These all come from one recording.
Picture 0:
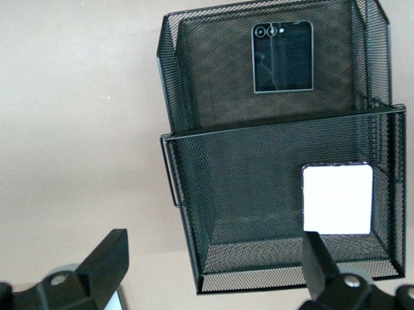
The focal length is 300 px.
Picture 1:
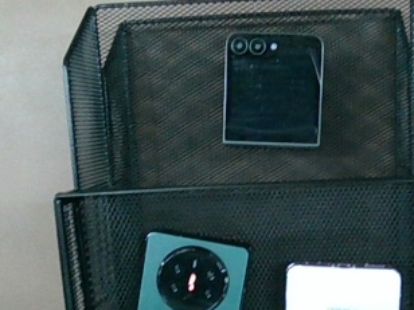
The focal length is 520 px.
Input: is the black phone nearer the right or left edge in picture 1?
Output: Right.
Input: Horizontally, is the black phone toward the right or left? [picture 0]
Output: Right.
